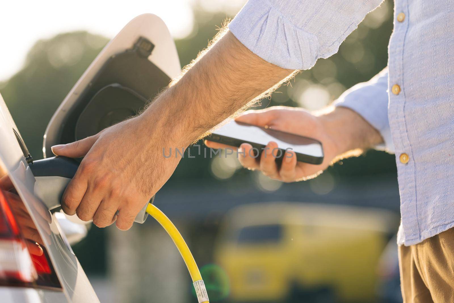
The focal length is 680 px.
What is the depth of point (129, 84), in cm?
77.4
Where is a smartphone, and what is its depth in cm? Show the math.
Pixel: (266, 136)
Opposite edges: (215, 130), (323, 151)
Size in pixels = sqrt((323 - 215)^2 + (151 - 130)^2) = 110 px
Real size ≈ 13.5 cm
Distance = focal length * real size / size in pixels = 680 * 13.5 / 110 = 83.5 cm
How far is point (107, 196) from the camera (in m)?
0.682
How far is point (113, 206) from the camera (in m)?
0.686
